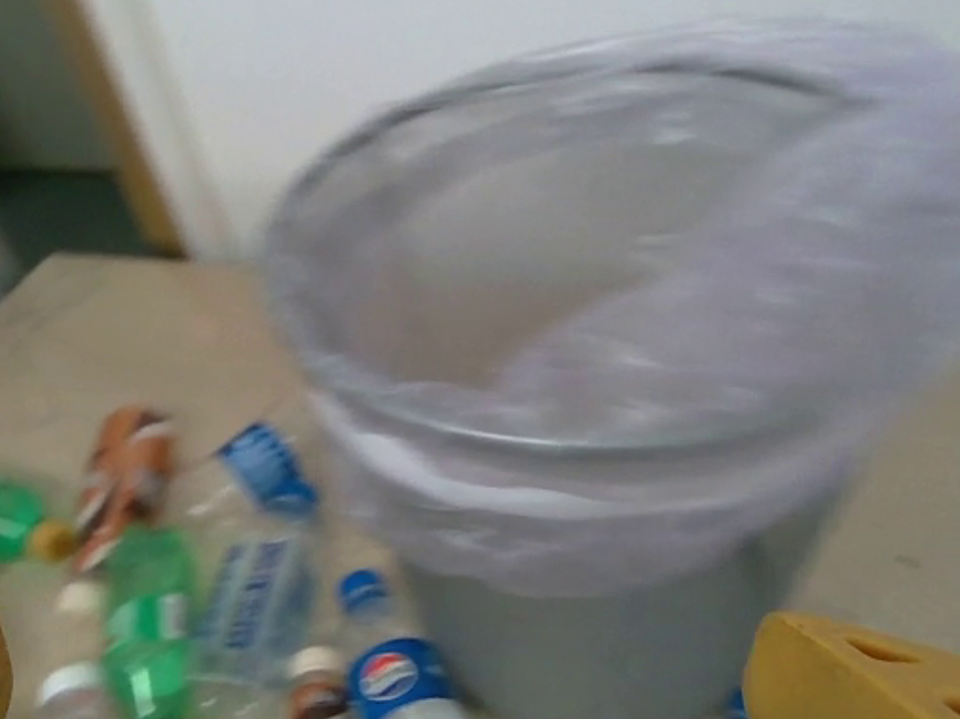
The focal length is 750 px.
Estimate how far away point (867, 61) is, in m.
0.30
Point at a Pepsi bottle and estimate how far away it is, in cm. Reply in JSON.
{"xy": [395, 676], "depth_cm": 39.7}
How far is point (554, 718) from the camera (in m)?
0.38
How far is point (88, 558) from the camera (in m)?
0.52
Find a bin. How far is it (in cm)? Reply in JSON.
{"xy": [604, 363], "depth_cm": 20.7}
